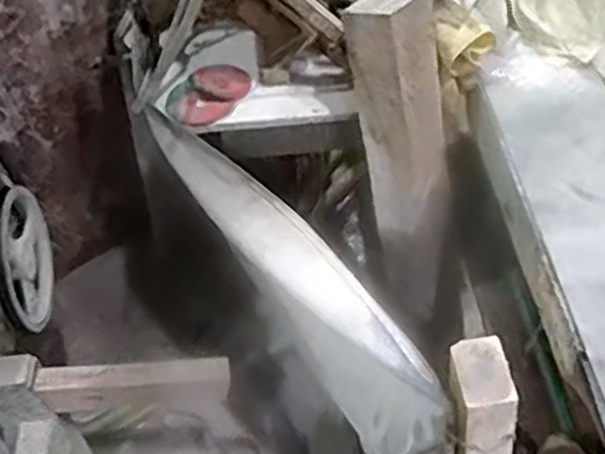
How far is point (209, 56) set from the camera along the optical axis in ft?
3.759

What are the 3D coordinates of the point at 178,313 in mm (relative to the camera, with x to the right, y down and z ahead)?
(-302, 213, 1780)

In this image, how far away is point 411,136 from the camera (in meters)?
0.969

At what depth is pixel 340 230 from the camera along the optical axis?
5.273 ft

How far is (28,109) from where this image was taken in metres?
1.366

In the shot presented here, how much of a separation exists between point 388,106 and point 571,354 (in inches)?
15.64

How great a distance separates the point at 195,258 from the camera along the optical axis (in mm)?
1797

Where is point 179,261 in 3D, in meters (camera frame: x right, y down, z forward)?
(-0.301, 0.087, 1.800)

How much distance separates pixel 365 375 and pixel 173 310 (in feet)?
2.593

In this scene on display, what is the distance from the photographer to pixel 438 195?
3.326 ft

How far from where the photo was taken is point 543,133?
87.7cm

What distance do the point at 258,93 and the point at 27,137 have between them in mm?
577

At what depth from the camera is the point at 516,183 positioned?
832mm

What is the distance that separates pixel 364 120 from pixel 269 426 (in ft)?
2.403

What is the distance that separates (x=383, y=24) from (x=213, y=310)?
41.61 inches

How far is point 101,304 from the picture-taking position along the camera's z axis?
1753 millimetres

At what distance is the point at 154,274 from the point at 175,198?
193 millimetres

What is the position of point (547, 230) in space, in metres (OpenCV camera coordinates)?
(0.261, 0.006, 0.789)
